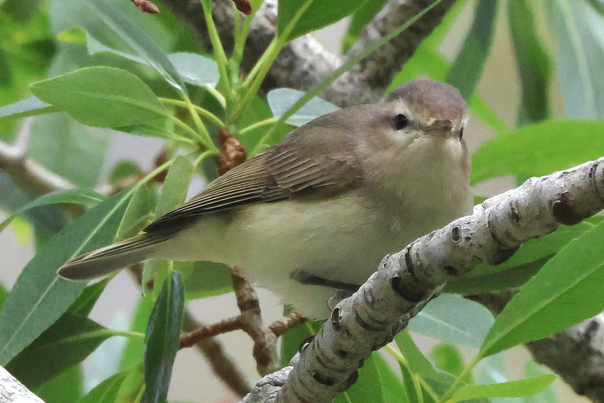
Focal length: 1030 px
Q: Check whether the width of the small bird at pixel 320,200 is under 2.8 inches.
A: Yep
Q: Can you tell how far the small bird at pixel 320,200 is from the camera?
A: Its depth is about 24.8 centimeters.
